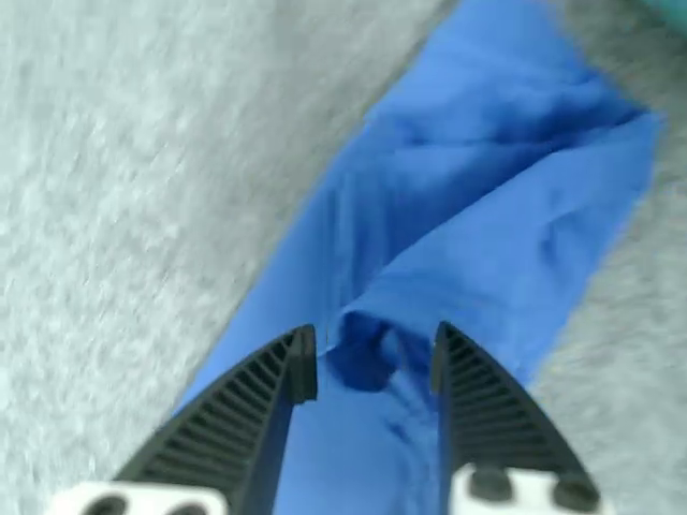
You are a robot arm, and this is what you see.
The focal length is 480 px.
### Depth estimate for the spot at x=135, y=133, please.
21.9 cm

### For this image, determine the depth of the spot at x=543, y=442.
8.6 cm

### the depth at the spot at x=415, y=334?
18.2 cm

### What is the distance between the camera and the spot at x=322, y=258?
19.5 cm

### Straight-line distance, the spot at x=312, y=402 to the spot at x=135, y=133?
14.2 cm

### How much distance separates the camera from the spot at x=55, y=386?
22.1 cm

